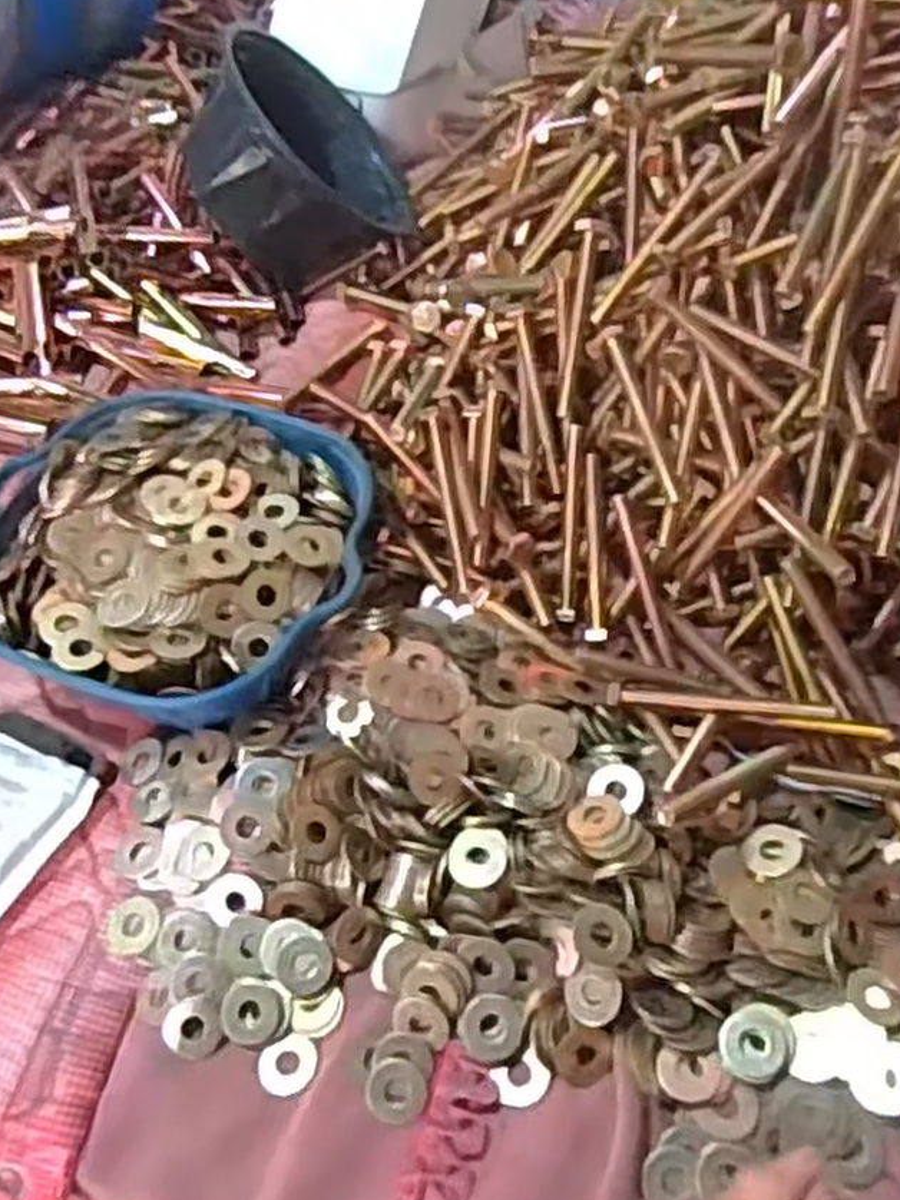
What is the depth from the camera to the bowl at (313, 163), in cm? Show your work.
Opposite edges: (228, 39), (411, 235)
Real span across the line of sight ~ 18.2 cm
Apparent span = sqrt((411 - 228)**2 + (235 - 39)**2) = 268 px
Focal length ~ 1110 px
Depth = focal length * real span / apparent span = 1110 * 18.2 / 268 = 75.4 cm
